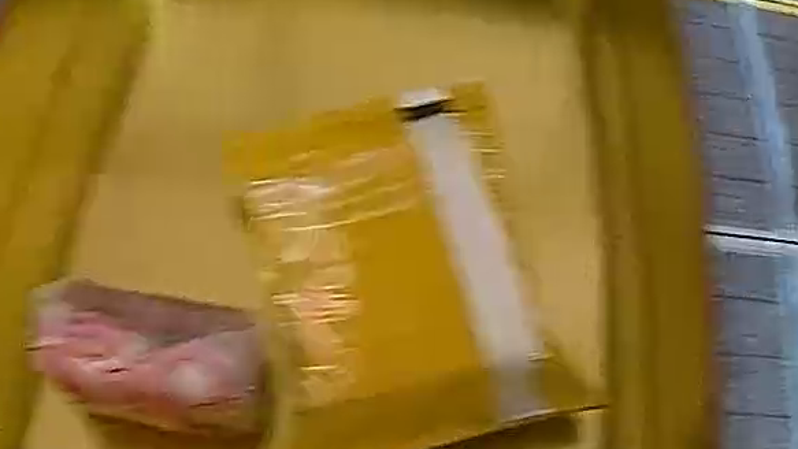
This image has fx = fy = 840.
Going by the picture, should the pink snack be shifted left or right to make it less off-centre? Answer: right
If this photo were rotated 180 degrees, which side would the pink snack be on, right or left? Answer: right
